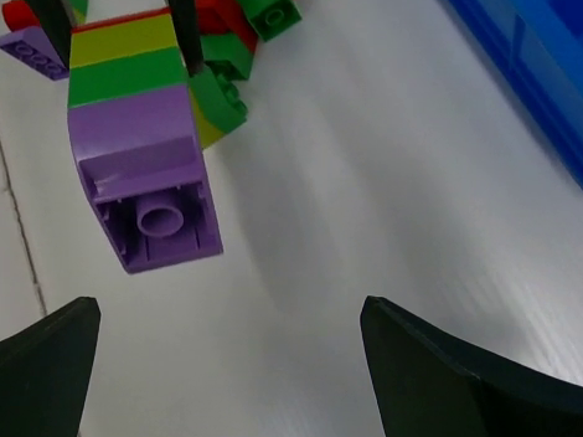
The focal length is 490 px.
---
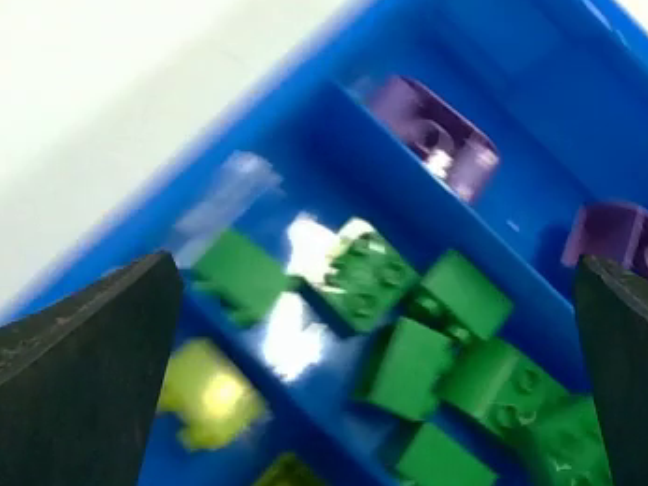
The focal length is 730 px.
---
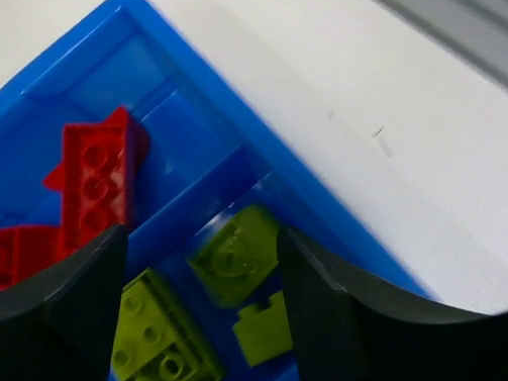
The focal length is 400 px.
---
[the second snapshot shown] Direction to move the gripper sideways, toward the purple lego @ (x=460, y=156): right.
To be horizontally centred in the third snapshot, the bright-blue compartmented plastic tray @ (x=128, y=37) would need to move right.
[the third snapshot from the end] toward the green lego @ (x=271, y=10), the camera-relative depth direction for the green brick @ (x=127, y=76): farther
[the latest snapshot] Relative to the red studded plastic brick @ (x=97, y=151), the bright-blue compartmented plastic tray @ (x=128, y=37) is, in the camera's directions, 1.5 centimeters to the right, 5.8 centimeters up and 0.2 centimeters forward.
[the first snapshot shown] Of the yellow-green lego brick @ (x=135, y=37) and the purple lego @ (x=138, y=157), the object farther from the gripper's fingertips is the yellow-green lego brick.
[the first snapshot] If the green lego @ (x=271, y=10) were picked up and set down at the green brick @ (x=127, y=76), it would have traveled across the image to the left.
